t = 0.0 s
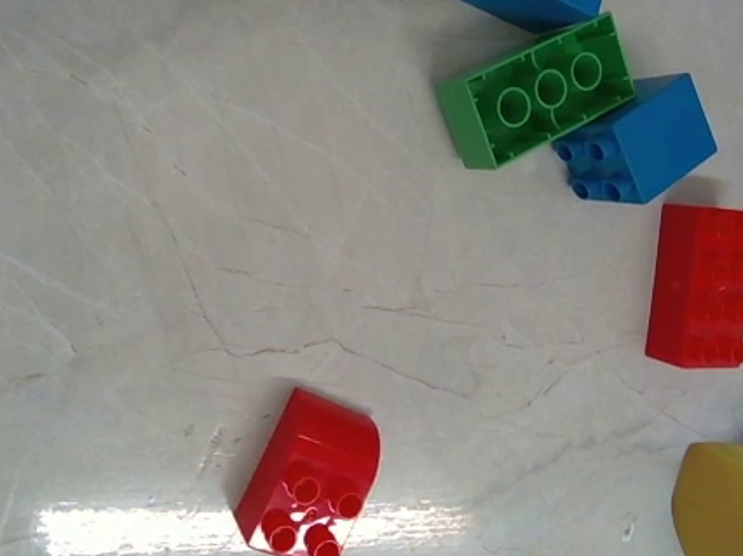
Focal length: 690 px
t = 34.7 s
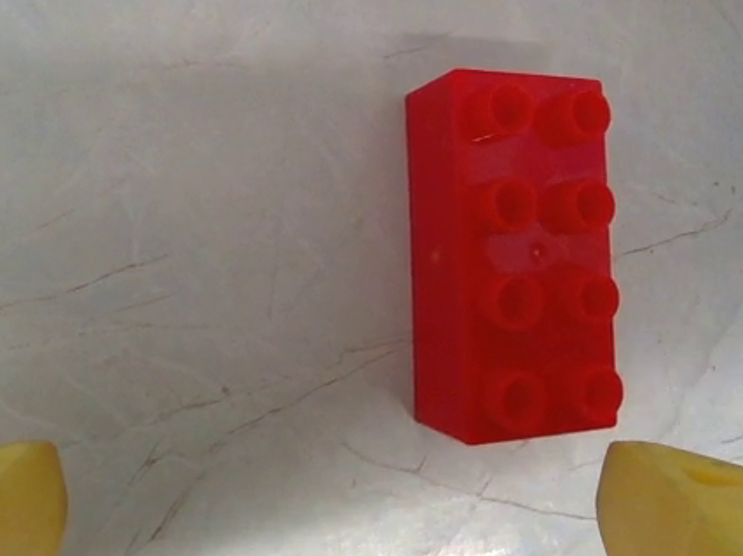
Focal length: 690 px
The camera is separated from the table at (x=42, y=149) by 11 centimetres.
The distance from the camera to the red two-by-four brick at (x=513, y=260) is 12 centimetres.
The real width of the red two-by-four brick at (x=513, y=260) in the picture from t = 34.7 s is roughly 4 centimetres.
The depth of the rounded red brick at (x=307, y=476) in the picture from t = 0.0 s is 21 centimetres.
